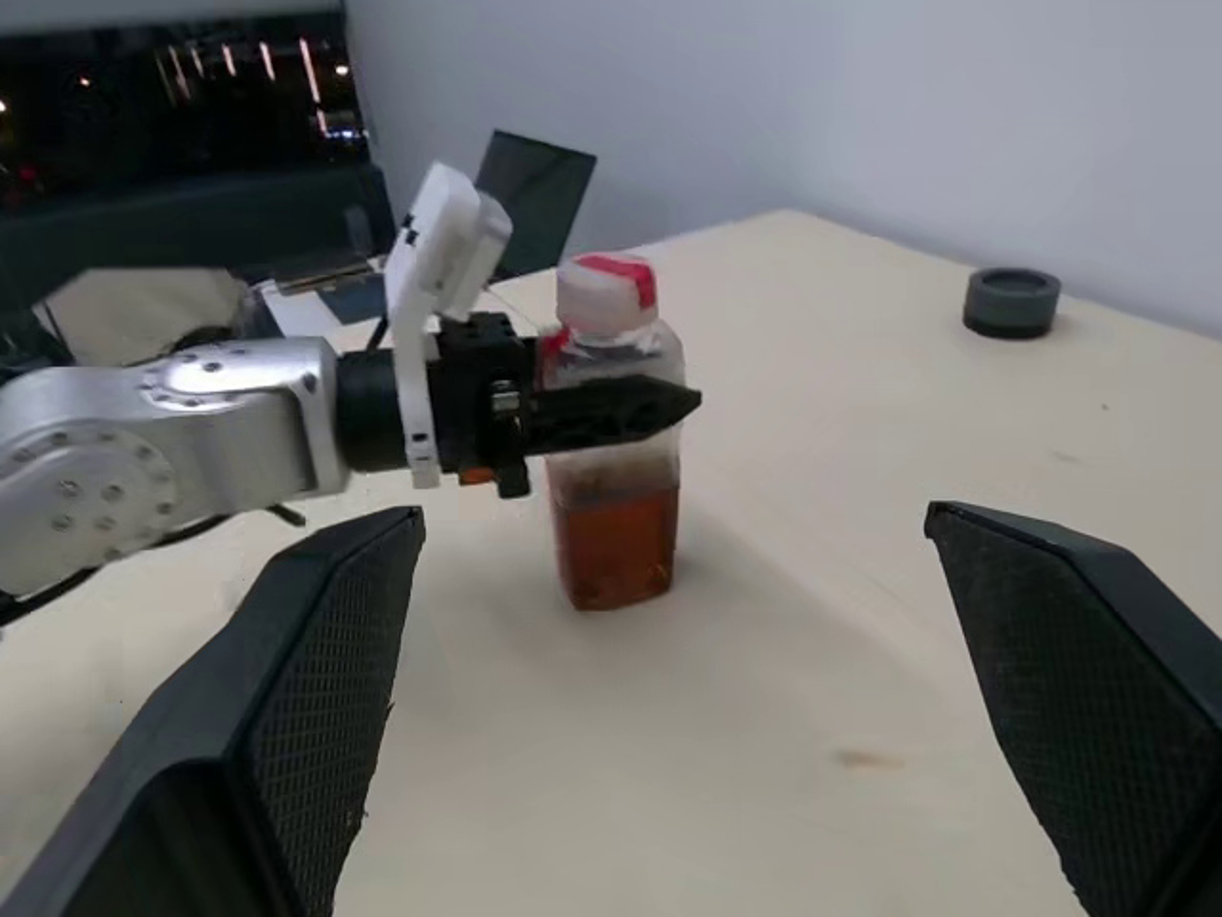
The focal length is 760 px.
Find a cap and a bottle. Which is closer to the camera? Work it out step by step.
Cap: pixel (604, 291), depth ≈ 27.9 cm
Bottle: pixel (617, 491), depth ≈ 32.3 cm
Depths: 27.9 < 32.3
Closer to the camera: cap
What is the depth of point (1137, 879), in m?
0.064
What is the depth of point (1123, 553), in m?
0.075
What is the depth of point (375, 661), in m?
0.082
